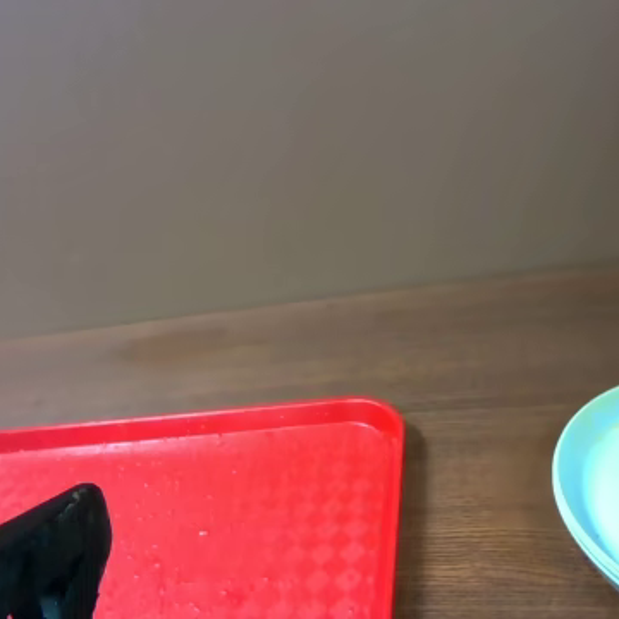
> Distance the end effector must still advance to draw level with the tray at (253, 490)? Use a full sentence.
The forward offset of the tray at (253, 490) from the gripper's fingertips along the approach axis is 21.6 centimeters.
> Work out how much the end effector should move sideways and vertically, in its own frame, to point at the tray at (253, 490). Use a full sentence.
Aligning the claw with the tray at (253, 490) in gripper coordinates takes 8.4 centimeters to the left and 19.5 centimeters down.
